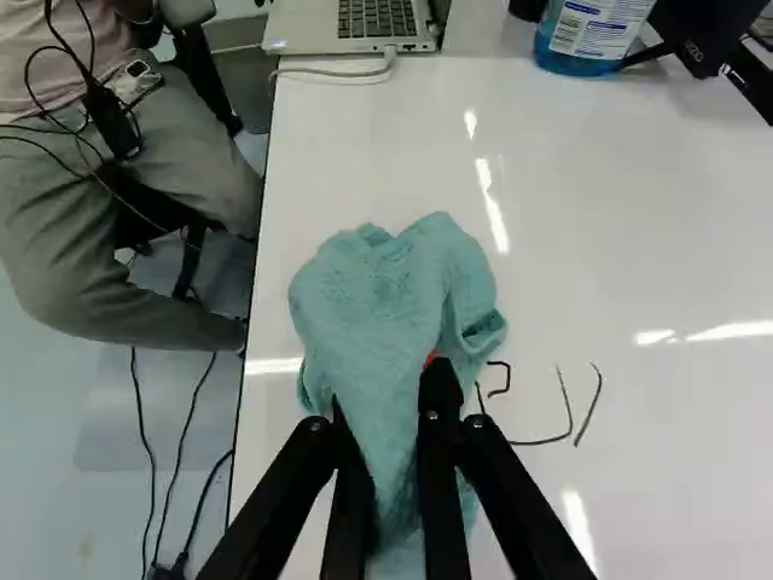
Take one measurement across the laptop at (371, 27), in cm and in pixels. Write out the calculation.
Actual size ≈ 22.6 cm
Edges: (267, 27), (443, 27)
Apparent size = 443 - 267 = 176 px
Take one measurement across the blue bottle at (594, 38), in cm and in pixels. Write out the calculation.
Actual size ≈ 10.8 cm
Edges: (535, 38), (634, 38)
Apparent size = 634 - 535 = 99 px
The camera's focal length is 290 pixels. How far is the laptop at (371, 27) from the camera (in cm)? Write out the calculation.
Depth = focal length × actual size / apparent size = 290 × 22.6 / 176 = 37.2 cm
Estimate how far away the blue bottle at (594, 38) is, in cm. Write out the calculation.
Depth = focal length × actual size / apparent size = 290 × 10.8 / 99 = 31.6 cm
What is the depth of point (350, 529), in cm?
8.6
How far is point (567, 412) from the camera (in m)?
0.201
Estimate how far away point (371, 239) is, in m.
0.206
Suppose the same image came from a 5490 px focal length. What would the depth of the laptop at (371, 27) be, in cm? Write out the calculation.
Depth = focal length × actual size / apparent size = 5490 × 22.6 / 176 = 705.0 cm
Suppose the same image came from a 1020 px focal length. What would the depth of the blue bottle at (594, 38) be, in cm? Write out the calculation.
Depth = focal length × actual size / apparent size = 1020 × 10.8 / 99 = 111.3 cm
